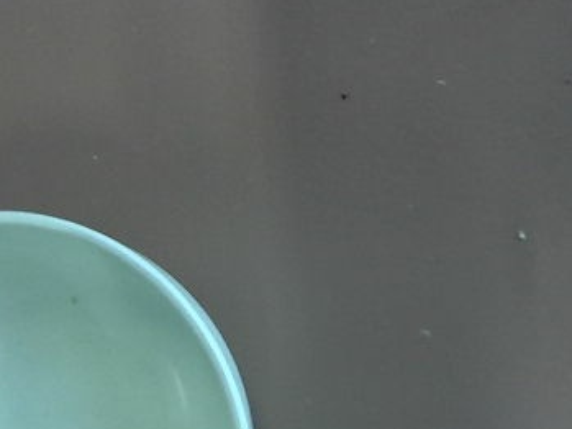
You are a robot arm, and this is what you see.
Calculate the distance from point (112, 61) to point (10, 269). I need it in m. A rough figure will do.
0.07 m

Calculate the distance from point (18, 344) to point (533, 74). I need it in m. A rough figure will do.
0.19 m

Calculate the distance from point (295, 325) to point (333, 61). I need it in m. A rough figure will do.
0.09 m

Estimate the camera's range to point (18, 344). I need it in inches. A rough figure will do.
10 in

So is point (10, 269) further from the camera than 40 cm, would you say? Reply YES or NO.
NO

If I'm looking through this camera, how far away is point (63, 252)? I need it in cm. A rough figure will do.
23 cm

